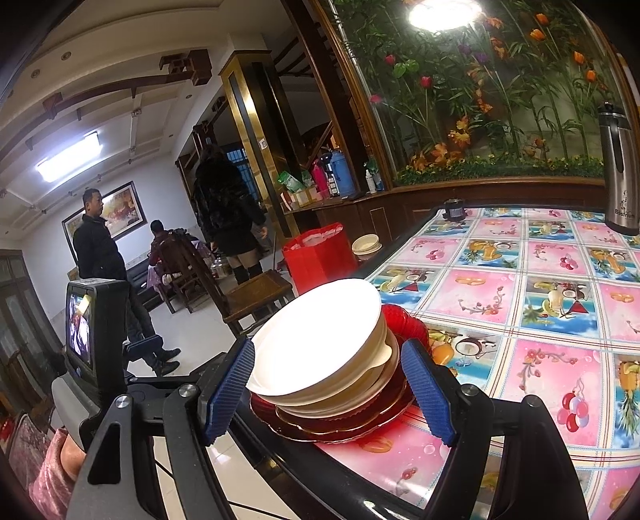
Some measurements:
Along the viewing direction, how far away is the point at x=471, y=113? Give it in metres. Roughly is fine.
The camera sees the point at x=471, y=113 at a depth of 1.0 metres.
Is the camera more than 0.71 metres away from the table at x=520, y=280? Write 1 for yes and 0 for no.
0
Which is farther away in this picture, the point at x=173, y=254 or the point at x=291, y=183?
Of the point at x=173, y=254 and the point at x=291, y=183, the one with the larger depth is the point at x=173, y=254.
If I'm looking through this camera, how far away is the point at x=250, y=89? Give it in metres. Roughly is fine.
Relative to the camera, the point at x=250, y=89 sits at a depth of 1.8 metres.
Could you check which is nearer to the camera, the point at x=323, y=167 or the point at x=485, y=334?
In this photo, of the point at x=323, y=167 and the point at x=485, y=334, the one closer to the camera is the point at x=485, y=334.
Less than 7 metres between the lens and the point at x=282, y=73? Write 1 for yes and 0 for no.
1
